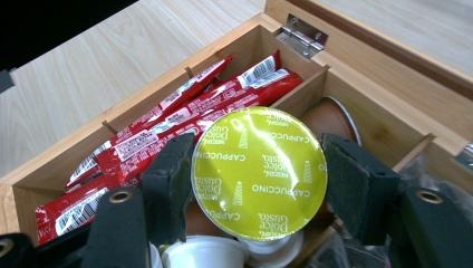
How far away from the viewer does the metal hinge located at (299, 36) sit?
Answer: The metal hinge located at (299, 36) sits 17.7 centimeters from the camera.
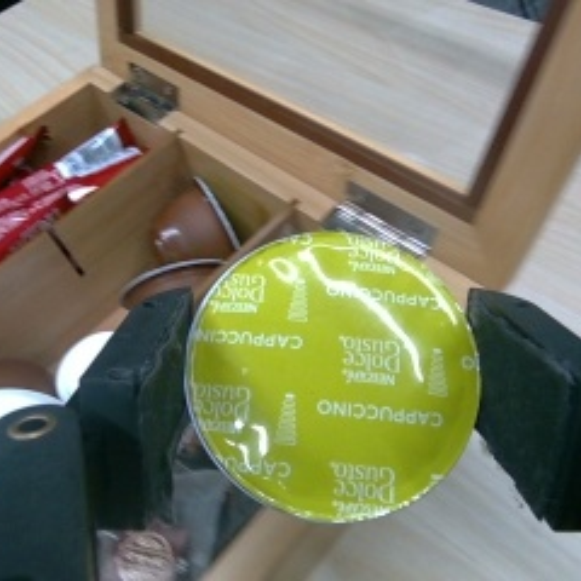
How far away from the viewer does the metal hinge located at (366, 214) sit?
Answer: The metal hinge located at (366, 214) sits 19.3 centimeters from the camera.
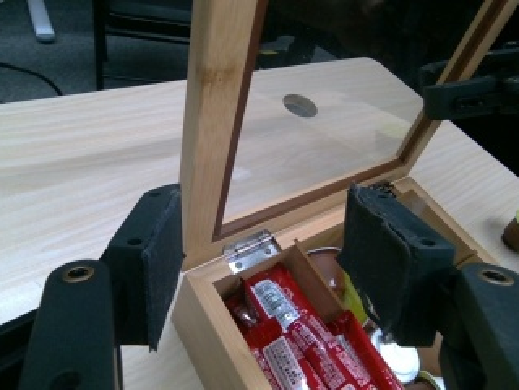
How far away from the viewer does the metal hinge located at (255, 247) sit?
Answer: The metal hinge located at (255, 247) sits 22.8 centimeters from the camera.
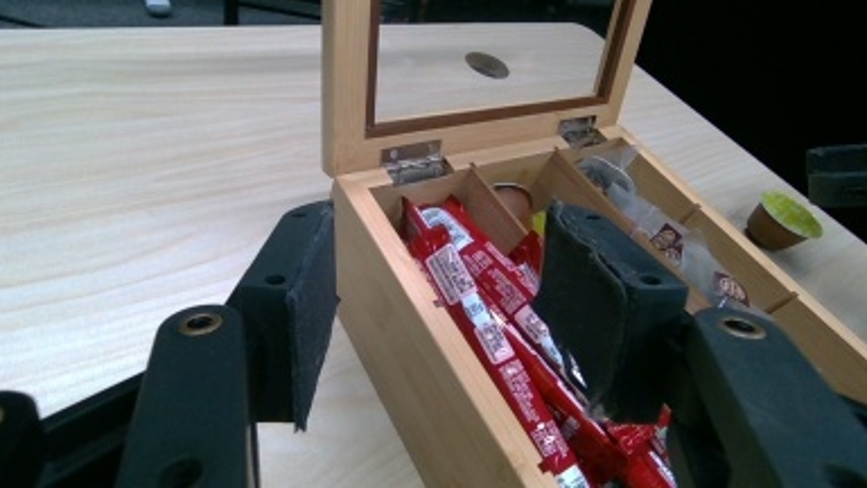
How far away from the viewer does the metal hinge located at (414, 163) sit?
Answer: The metal hinge located at (414, 163) sits 25.9 centimeters from the camera.
